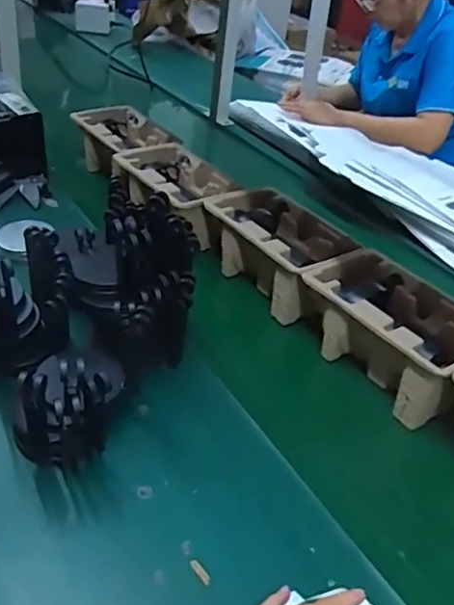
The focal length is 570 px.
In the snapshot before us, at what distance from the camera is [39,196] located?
104.9cm

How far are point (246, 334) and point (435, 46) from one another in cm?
93.2

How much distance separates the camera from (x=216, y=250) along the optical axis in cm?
93.5

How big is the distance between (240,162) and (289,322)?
81.4cm

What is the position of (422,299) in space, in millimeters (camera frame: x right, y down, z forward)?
(264, -6, 795)

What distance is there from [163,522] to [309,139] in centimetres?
99.8

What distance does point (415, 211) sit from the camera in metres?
1.095

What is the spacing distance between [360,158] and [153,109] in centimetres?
121.9

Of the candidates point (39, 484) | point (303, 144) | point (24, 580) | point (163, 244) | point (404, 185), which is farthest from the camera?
point (303, 144)

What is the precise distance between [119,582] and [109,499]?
8.8 cm

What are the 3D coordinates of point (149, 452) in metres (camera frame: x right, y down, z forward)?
(-0.086, 0.164, 0.644)

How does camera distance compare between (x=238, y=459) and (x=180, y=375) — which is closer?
(x=238, y=459)

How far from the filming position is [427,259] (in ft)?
3.554

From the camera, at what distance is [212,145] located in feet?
5.264

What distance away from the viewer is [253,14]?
8.320ft

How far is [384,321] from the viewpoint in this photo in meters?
0.718

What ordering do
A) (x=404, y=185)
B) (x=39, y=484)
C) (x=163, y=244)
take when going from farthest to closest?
(x=404, y=185), (x=163, y=244), (x=39, y=484)

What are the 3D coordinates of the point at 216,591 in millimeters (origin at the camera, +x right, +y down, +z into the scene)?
(-10, 256, 530)

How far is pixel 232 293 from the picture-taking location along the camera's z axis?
3.176 ft

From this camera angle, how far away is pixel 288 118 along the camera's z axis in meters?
1.485

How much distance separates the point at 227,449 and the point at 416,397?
0.752 ft

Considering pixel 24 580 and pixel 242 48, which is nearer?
pixel 24 580

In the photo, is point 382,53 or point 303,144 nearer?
point 303,144
